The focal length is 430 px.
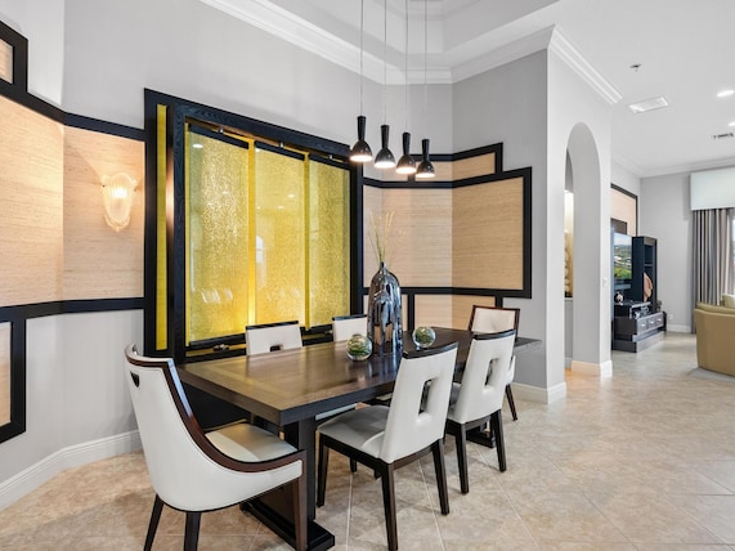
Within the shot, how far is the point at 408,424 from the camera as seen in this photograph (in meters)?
2.01

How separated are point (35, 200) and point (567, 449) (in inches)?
152

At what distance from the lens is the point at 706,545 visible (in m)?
2.05

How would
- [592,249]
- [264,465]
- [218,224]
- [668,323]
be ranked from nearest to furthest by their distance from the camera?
[264,465] → [218,224] → [592,249] → [668,323]

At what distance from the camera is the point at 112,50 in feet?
9.43

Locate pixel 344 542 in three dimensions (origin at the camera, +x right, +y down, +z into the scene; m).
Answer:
(-0.11, 1.26, 2.01)

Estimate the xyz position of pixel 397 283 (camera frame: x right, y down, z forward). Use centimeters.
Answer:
(19, 5, 281)

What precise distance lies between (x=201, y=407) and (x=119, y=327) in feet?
2.76

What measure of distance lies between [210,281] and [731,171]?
32.6 ft

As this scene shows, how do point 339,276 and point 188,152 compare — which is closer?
point 188,152

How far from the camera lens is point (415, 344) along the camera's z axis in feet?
9.75

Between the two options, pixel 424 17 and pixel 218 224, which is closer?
pixel 218 224

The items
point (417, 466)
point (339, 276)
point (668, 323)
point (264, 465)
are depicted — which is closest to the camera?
point (264, 465)

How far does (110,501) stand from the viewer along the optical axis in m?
2.34

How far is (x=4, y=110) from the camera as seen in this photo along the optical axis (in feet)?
7.44

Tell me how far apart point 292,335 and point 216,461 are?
158 cm

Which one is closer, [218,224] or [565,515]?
[565,515]

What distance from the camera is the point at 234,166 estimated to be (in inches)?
135

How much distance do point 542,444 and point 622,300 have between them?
5.32m

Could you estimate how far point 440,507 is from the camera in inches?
89.8

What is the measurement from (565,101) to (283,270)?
3.40 m

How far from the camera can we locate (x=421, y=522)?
85.9 inches

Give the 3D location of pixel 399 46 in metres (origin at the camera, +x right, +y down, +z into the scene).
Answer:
(0.35, -2.49, 4.66)
